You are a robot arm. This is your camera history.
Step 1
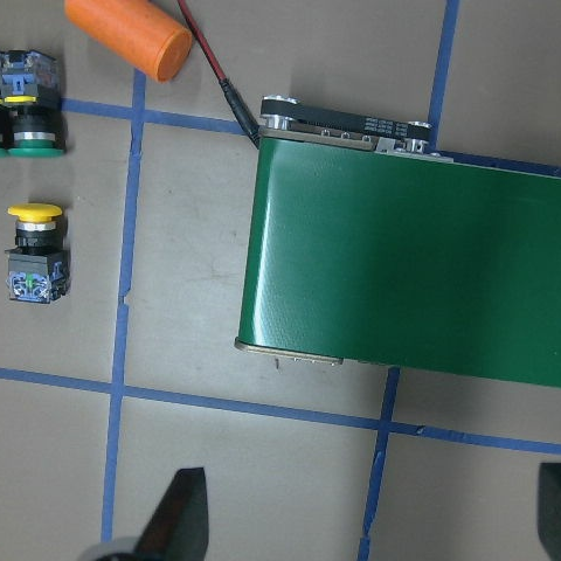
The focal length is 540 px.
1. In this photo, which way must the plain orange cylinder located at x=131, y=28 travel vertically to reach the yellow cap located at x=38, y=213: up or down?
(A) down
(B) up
A
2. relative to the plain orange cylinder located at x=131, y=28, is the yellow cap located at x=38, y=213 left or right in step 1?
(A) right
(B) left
B
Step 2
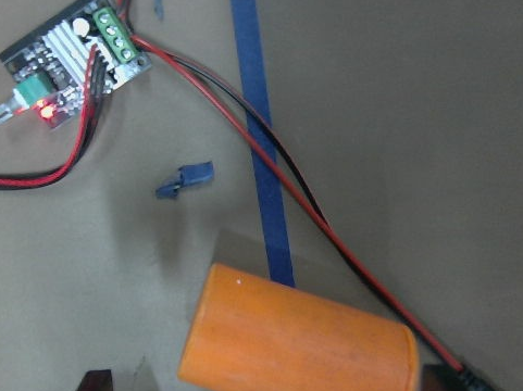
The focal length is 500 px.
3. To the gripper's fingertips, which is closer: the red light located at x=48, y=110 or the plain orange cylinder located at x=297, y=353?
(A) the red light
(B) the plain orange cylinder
B
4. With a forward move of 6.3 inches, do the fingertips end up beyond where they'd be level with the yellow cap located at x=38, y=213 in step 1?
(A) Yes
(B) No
B
